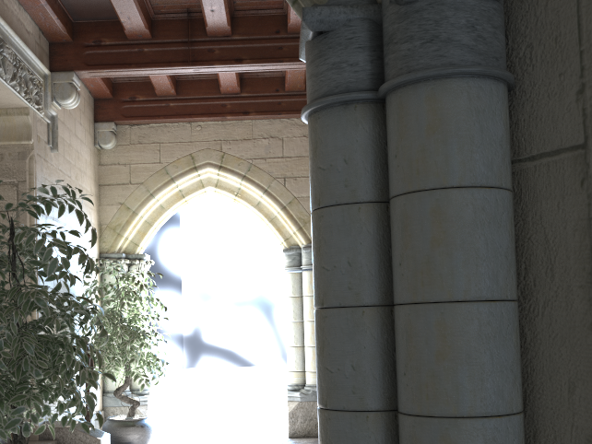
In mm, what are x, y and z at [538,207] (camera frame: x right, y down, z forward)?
(512, -29, 1769)

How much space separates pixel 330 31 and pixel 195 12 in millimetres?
4386

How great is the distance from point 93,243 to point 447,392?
1.91 metres

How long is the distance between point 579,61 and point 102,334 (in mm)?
2061

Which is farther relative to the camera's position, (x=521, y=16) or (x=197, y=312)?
(x=197, y=312)

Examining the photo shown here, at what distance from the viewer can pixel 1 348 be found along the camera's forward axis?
2.89 metres

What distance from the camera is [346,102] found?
74.0 inches

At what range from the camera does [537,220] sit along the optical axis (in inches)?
69.6

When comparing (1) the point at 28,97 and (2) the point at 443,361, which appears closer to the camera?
(2) the point at 443,361

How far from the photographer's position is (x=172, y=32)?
608cm

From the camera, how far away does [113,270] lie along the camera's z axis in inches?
269

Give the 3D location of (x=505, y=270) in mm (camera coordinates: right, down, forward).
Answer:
(429, 100, 1697)

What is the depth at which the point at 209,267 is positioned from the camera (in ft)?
30.7

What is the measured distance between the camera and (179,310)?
9.28 meters

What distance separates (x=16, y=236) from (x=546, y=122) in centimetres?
207

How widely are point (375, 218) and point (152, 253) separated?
7746 millimetres

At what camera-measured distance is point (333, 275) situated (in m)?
1.85

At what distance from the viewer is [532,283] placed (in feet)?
5.81

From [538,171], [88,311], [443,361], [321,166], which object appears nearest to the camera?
[443,361]

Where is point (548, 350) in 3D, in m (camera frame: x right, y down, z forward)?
(0.53, 0.27, 1.72)

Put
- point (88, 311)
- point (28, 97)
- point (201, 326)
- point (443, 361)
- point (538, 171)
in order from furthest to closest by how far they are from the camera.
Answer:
point (201, 326) → point (28, 97) → point (88, 311) → point (538, 171) → point (443, 361)

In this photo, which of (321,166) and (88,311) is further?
(88,311)

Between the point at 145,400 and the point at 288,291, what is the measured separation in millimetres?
1667
